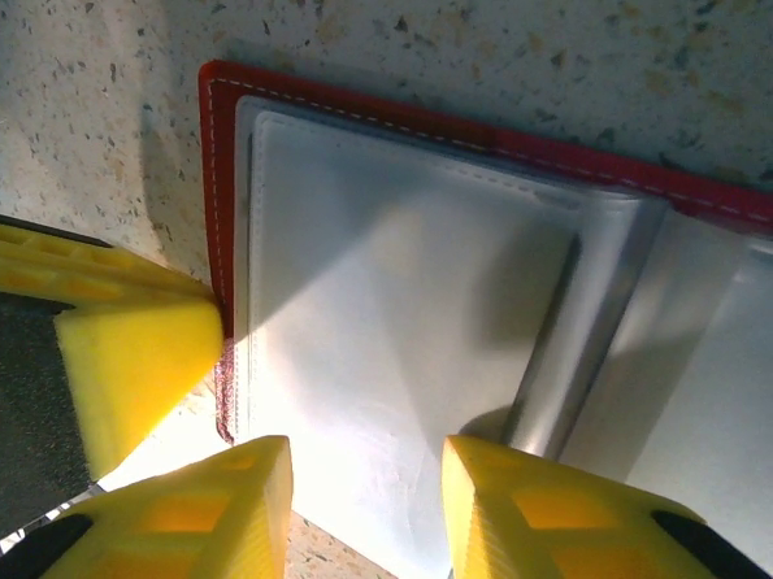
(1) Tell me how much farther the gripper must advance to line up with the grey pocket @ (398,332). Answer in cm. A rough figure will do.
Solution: 1 centimetre.
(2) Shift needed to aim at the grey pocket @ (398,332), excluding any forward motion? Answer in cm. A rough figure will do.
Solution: 1 centimetre right, 2 centimetres up.
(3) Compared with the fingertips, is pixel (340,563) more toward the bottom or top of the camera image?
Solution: Pixel (340,563) is closer to the bottom edge than the fingertips.
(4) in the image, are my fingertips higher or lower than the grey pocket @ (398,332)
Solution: In the image, the fingertips appear lower than the grey pocket @ (398,332).
